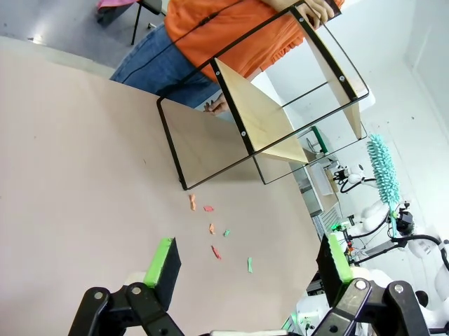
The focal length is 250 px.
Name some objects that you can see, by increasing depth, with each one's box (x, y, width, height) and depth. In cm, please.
1. green plastic piece: [328, 234, 26, 51], 10.5 cm
2. orange plastic piece: [189, 194, 7, 17], 48.6 cm

